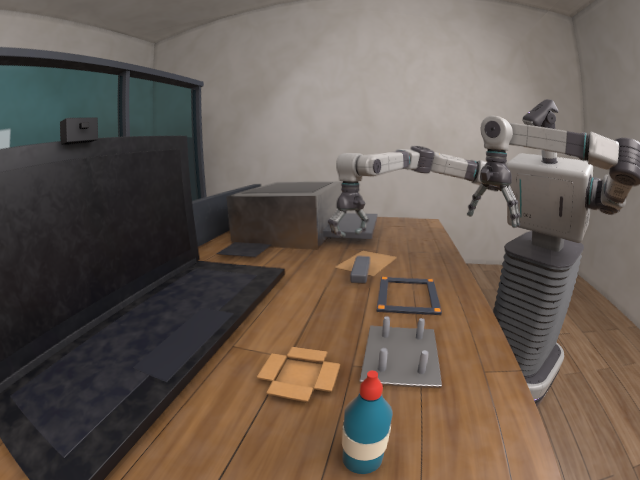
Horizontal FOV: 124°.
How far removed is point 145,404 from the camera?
0.399 meters

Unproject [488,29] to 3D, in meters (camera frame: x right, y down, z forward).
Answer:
(1.764, -2.204, 2.170)

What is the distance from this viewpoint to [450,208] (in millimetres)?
2853

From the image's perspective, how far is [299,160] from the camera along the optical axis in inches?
122.15

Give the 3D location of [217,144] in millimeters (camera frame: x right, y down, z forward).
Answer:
(-1235, -1151, 3278)

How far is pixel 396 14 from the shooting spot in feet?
7.795

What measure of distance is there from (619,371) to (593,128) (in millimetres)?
2428

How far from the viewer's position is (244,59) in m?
2.895

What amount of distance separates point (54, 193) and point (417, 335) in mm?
921

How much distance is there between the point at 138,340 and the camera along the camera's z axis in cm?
57.8

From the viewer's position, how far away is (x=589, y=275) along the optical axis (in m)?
2.179

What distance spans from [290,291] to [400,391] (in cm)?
50.5

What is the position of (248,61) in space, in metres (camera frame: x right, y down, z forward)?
(-0.822, -2.053, 2.893)

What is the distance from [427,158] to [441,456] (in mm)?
1010

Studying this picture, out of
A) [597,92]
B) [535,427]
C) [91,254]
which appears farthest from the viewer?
[597,92]

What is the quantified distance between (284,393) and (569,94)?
3.726 m

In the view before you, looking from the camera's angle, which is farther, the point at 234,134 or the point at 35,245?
the point at 234,134

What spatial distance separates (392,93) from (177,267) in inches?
103.26

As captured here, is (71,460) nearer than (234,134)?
Yes

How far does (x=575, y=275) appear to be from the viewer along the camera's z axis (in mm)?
945

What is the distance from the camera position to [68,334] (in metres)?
0.527

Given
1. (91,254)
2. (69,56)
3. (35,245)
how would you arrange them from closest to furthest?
(35,245) → (91,254) → (69,56)

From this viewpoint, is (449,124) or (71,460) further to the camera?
(449,124)
